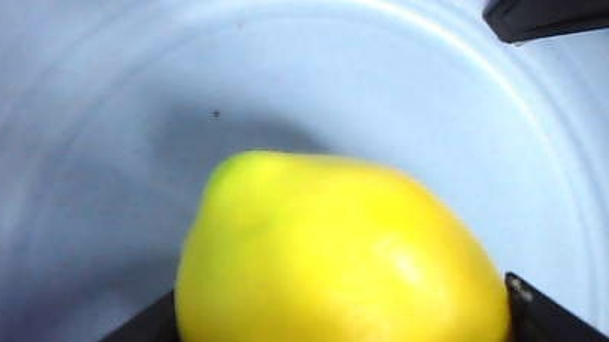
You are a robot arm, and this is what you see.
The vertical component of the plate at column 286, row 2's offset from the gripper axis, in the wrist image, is forty-three millimetres up.
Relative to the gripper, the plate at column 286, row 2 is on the left.
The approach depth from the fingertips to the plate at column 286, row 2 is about one hundred millimetres.
